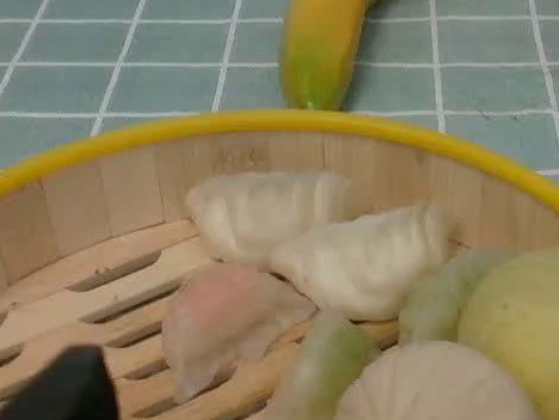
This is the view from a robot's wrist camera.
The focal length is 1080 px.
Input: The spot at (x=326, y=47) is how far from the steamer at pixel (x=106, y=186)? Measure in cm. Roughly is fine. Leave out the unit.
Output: 12
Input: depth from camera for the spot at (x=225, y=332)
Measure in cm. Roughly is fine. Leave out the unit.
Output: 31
